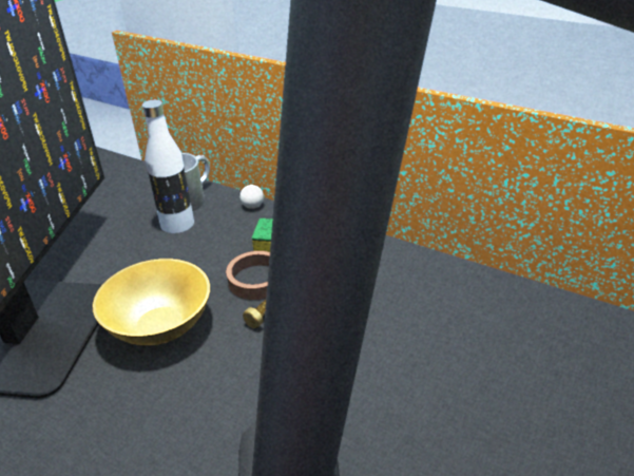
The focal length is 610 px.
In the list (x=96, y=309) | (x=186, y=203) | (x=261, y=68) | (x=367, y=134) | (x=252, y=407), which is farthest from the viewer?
(x=261, y=68)

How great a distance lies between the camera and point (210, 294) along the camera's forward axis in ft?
3.118

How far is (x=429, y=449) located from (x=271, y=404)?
1.090 ft

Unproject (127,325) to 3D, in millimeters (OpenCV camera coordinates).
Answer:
(-276, 127, 891)

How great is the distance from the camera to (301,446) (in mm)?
468

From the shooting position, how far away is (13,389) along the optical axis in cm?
79.9

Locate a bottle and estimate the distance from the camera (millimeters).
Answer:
[166, 172], 1016 millimeters

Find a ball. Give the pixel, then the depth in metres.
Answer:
(251,196), 1.113 metres

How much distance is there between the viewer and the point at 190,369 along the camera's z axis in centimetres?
82.8

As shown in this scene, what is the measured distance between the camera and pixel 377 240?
369 millimetres

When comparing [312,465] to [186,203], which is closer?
[312,465]

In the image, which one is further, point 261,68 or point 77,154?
point 261,68

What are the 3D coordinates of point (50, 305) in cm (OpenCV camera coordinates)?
(-40.4, 10.2, 92.9)

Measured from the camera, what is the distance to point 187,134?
5.563ft

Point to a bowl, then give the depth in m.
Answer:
[152,301], 0.932 m

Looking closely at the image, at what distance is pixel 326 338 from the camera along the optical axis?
0.402 m

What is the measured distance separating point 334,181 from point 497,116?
3.125ft

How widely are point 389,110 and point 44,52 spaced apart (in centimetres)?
73.4

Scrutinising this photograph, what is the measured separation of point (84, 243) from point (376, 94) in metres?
0.886

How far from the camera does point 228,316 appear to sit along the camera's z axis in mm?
911
